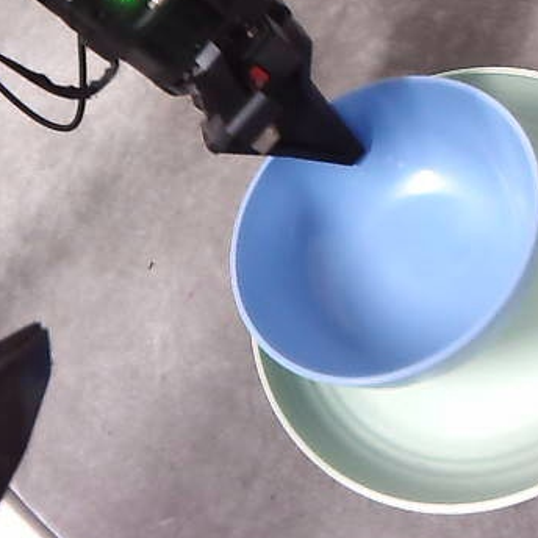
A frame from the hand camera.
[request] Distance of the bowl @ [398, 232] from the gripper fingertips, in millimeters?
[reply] 219
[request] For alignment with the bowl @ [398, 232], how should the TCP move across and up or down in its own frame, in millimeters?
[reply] right 43; down 76
